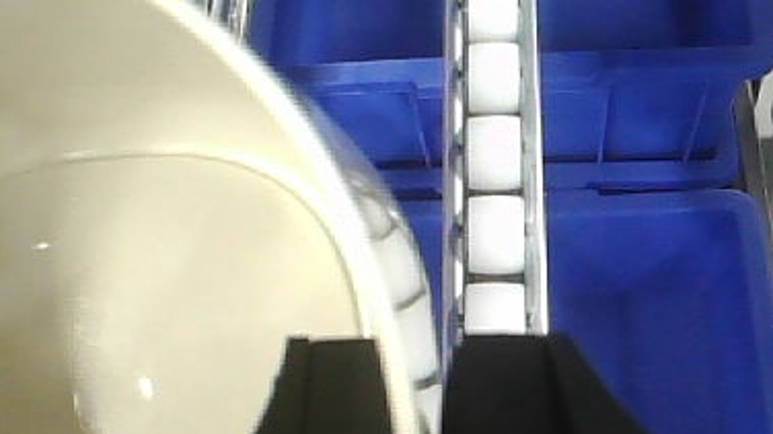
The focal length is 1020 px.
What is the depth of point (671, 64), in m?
0.66
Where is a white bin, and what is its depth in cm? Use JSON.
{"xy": [56, 348], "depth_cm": 18.0}
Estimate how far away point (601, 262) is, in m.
0.83
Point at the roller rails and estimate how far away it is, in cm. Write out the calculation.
Position in the image: (488, 21)
Endpoints: (447, 11), (535, 11)
Size in pixels = 535 - 447 = 88 px
True size ~ 3.8 cm
Distance = focal length * true size / size in pixels = 1020 * 3.8 / 88 = 44.0 cm
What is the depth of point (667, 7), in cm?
85.9
